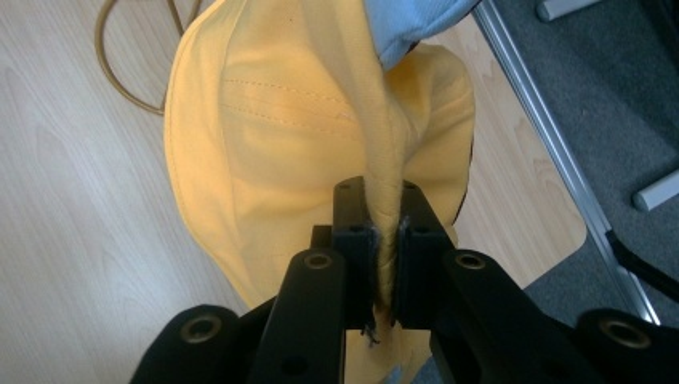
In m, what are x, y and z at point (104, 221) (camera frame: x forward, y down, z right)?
(0.313, 0.027, -0.212)

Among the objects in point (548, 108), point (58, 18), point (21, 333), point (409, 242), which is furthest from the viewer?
point (548, 108)

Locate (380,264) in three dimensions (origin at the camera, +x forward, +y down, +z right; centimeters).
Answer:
(8.8, 1.8, 1.0)

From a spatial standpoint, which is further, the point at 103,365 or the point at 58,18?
the point at 58,18

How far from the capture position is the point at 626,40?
1.310 metres

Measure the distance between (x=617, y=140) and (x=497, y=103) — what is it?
1156 mm

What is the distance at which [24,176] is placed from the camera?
0.997 ft

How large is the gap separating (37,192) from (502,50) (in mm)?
1293

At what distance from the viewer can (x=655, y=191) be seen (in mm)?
1212

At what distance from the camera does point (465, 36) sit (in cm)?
42.3

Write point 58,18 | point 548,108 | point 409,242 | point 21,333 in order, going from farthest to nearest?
point 548,108 > point 58,18 > point 21,333 > point 409,242

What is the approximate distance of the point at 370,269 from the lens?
0.268 ft

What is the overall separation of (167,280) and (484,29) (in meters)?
1.249

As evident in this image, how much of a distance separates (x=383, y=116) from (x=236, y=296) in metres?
0.290

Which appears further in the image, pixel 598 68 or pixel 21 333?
pixel 598 68

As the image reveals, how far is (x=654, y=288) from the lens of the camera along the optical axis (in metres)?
1.175

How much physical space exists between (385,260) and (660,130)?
1.708 meters

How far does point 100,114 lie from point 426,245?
35.5cm

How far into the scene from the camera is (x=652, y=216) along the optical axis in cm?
123.6

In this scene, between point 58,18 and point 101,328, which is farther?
point 58,18

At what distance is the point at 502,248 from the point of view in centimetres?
39.6

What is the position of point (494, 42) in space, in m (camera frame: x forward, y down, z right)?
(1.177, -0.508, 0.527)

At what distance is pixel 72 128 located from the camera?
31.7 cm
